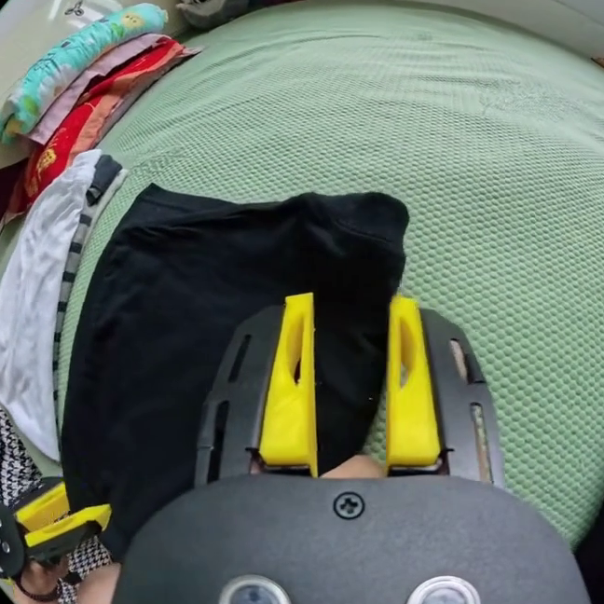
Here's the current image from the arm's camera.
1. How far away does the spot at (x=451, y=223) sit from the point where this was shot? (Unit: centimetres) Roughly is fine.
16 centimetres.
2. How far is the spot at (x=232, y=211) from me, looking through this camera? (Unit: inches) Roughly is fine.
9 inches.
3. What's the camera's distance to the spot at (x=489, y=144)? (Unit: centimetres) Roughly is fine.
18 centimetres.
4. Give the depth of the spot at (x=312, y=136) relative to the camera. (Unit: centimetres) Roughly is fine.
23 centimetres.
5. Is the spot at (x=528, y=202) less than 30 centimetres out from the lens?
Yes.
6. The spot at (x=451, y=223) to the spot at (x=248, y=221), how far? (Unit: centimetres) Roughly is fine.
17 centimetres.
